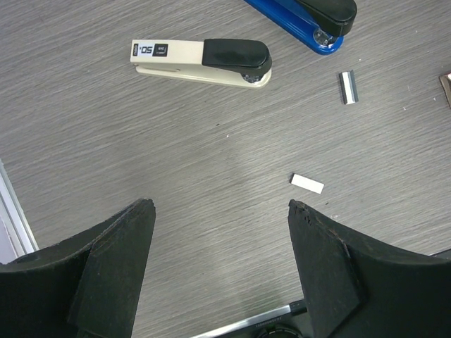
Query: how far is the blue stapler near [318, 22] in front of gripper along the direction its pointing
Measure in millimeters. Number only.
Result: 198
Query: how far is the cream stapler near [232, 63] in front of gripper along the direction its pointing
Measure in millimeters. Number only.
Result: 162
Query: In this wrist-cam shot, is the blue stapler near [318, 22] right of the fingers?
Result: yep
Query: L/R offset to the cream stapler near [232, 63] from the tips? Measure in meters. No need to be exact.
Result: right 0.01
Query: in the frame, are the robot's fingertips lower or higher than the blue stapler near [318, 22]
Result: lower
